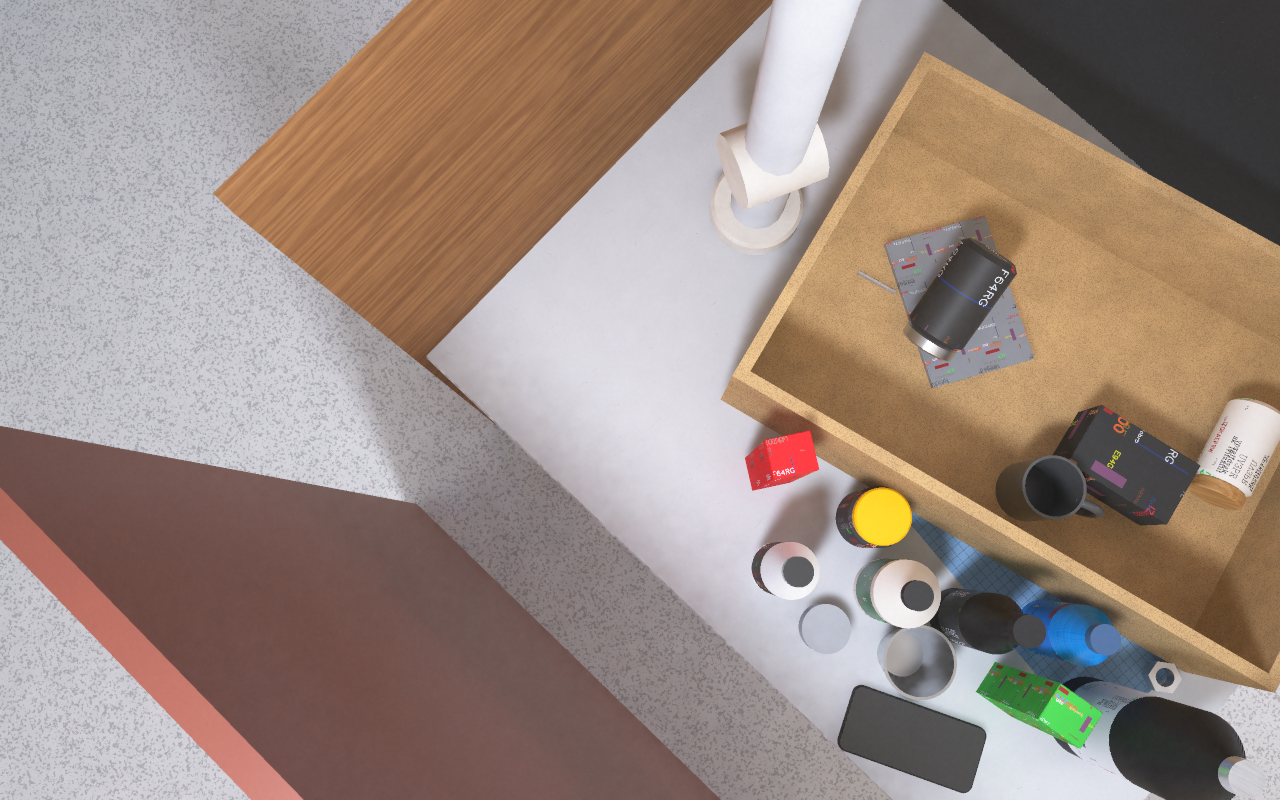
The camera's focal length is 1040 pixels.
**what's the real distance the spot at pixel (1218, 390) to the jar at (1236, 453)**
Approximately 101 mm.

**What is the distance between the camera and the jar at (1236, 453)?**
Approximately 1132 mm.

**Which is nearer to us in this shot, the box at (781, 460) or the spot at pixel (1218, 390)?**
The box at (781, 460).

**I wonder if the spot at pixel (1172, 180) is further away from the camera than the bottle at (986, 621). Answer yes or no.**
Yes.

**How far apart, point to point, are the spot at pixel (1010, 327) and the bottle at (986, 621)?**
Approximately 371 mm.

**Judging from the image, how far is the spot at pixel (990, 458) from the box at (781, 460)?**
Approximately 336 mm.

**How far away does the spot at pixel (1031, 271) sit from the point where this was shot?**
Approximately 1224 mm.

